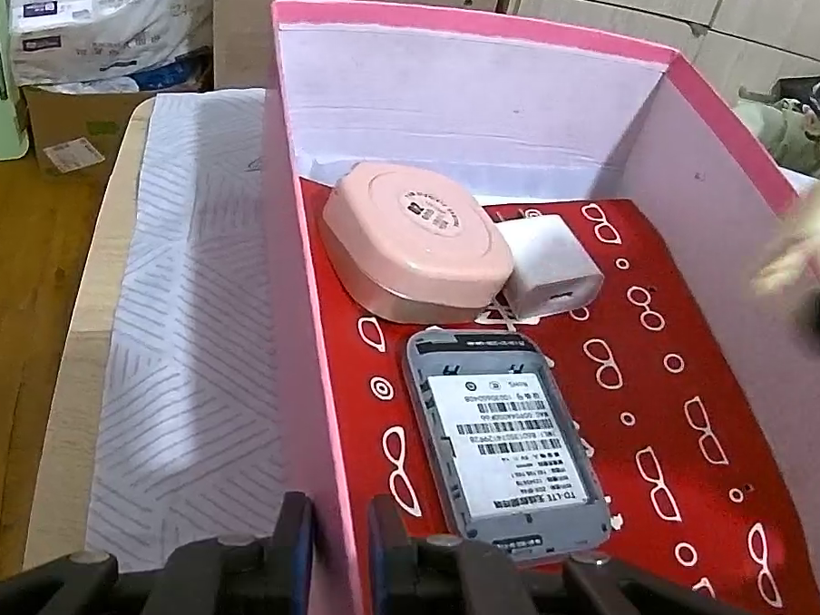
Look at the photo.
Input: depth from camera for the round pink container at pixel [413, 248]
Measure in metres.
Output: 0.26 metres
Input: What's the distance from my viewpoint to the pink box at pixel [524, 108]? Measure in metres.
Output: 0.32 metres
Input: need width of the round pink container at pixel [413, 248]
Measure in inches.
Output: 3 inches
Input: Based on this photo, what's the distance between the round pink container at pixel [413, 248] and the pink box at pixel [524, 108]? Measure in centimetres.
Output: 12 centimetres
